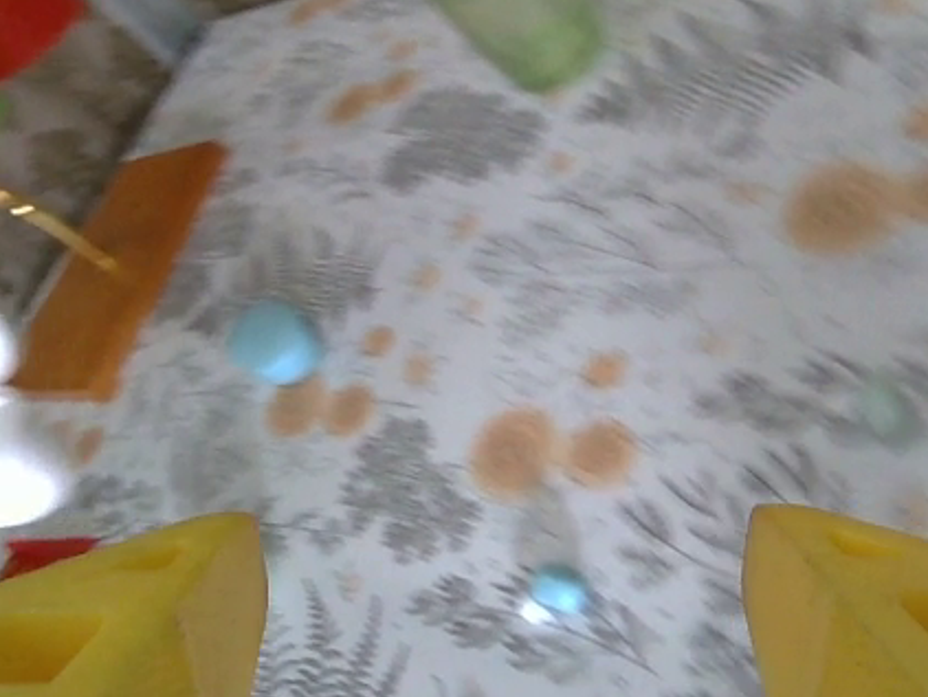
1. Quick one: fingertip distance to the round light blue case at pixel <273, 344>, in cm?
About 38.9 cm.
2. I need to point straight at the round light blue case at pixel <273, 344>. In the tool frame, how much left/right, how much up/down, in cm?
Left by 11.8 cm, down by 18.2 cm.
